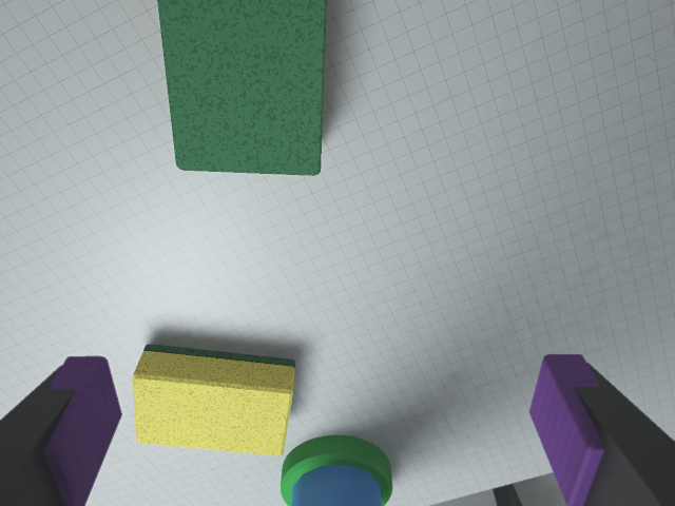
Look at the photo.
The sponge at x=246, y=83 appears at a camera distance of 10.1 in.
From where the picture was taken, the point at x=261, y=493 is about 18.8 in away.
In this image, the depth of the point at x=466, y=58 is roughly 11.2 in.
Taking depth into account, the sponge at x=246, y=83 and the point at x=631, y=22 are 7.5 in apart.
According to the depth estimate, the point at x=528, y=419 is 16.9 in from the camera.
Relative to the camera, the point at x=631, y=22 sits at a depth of 10.9 in.
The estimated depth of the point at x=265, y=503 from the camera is 19.0 in.
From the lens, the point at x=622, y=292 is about 14.4 in away.
